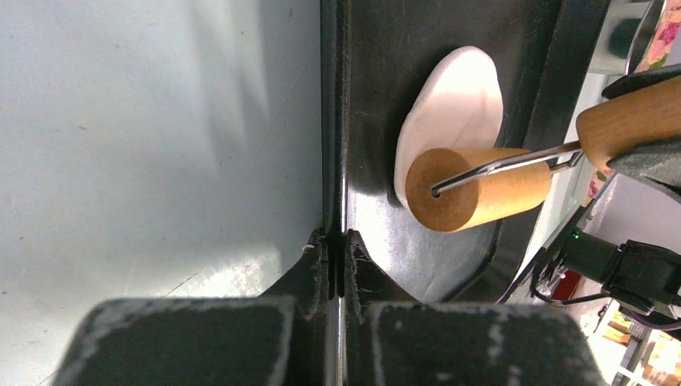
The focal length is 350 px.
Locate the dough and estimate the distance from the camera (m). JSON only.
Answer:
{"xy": [457, 104], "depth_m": 0.180}

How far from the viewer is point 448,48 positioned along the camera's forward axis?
16.8 cm

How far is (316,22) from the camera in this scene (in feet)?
0.38

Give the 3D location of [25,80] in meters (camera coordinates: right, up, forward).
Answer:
(-0.067, 0.024, 0.072)

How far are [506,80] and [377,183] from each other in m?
0.12

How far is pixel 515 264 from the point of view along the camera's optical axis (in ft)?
1.04

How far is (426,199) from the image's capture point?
164mm

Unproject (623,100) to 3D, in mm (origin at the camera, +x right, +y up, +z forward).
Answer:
(116, 38, 141)

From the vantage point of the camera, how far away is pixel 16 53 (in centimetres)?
7.0

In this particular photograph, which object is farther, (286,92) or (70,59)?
(286,92)

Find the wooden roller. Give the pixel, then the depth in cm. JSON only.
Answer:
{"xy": [482, 187], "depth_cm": 14.8}

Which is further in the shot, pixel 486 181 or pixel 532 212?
pixel 532 212

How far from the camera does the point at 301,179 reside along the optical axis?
0.14 m

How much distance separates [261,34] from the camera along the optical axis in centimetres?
10.3

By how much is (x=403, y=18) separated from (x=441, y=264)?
0.18 m

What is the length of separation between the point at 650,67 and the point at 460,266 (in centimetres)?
45.2

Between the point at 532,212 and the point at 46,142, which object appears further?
the point at 532,212

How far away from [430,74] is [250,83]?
93 mm

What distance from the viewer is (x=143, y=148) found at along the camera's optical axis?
3.64 inches
